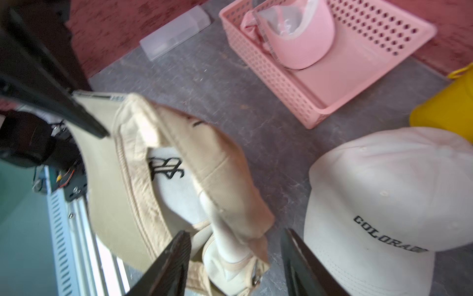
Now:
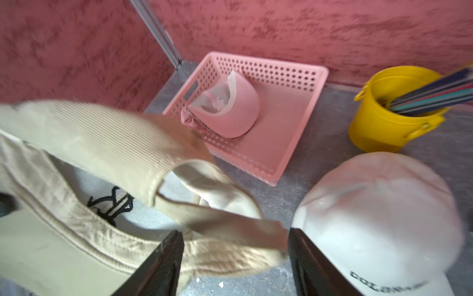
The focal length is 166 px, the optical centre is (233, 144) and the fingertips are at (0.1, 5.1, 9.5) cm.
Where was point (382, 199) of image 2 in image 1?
[437, 164]
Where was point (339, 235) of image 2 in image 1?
[372, 177]
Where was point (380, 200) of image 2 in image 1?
[434, 165]
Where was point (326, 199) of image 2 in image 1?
[370, 148]
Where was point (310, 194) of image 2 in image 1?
[350, 143]
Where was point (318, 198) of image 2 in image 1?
[360, 146]
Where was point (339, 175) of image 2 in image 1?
[397, 133]
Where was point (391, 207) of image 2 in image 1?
[444, 174]
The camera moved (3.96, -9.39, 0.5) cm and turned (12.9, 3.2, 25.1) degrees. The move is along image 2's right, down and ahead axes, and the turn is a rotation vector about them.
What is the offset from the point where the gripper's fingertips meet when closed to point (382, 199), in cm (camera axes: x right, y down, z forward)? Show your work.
Same point in image 1: (437, 164)
Lens distortion: small
Without the rotation = (437, 164) rotated by (-12.9, -3.2, -25.1) degrees = (412, 117)
Disparity in y = 117 - 199 = -82 px
Pixels from centre = 117 - 144 = -27 px
Depth = (focal length * move down - pixels from centre * move ahead) / disparity = (166 * (-9.39) - (-27) * 0.5) / (-82) = (-1558.74 - (-13.5)) / (-82) = -1545.24 / (-82) = 18.8 cm
Right of the camera: about 16.9 cm
Down from the camera: about 5.8 cm
Offset = (right, down, depth) - fingertips = (16.9, 5.8, 18.8) - (0.1, 5.1, 9.5) = (16.8, 0.7, 9.3) cm
Would the fingertips close on that exact spot? no
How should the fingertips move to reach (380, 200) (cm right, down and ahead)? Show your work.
Same point in image 1: (434, 165)
Lens distortion: small
Without the rotation = (434, 165) rotated by (-12.9, -3.2, -25.1) degrees = (410, 119)
Disparity in y = 119 - 200 = -81 px
Pixels from centre = 119 - 144 = -25 px
Depth = (focal length * move down - pixels from centre * move ahead) / disparity = (166 * (-9.39) - (-25) * 0.5) / (-81) = (-1558.74 - (-12.5)) / (-81) = -1546.24 / (-81) = 19.1 cm
Right of the camera: about 17.0 cm
Down from the camera: about 6.0 cm
Offset = (right, down, depth) - fingertips = (17.0, 6.0, 19.1) - (0.1, 5.1, 9.5) = (16.9, 0.9, 9.6) cm
Would the fingertips close on that exact spot? no
